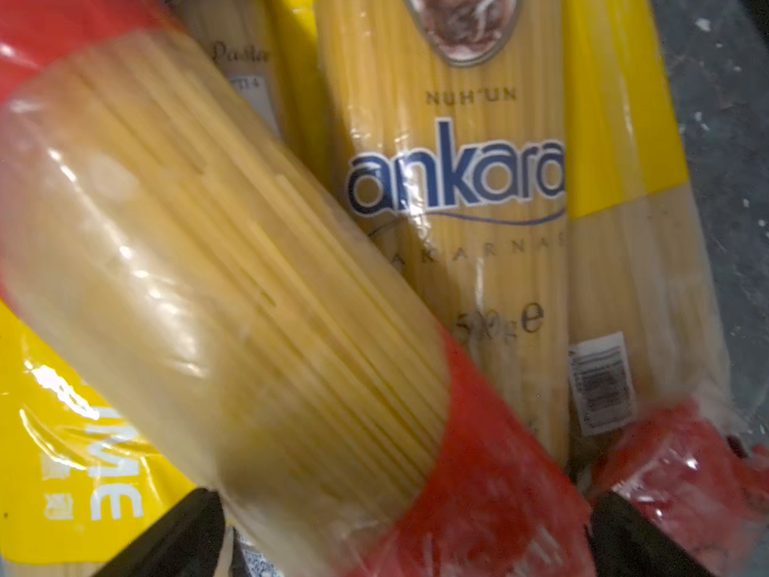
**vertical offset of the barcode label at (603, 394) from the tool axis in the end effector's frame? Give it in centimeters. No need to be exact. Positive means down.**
2

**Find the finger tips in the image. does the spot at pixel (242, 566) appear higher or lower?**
lower

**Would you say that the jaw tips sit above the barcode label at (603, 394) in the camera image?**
no

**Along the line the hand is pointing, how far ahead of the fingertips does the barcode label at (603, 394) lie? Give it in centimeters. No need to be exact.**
6

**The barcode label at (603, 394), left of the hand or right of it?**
right

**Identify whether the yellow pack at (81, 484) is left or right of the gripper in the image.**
left

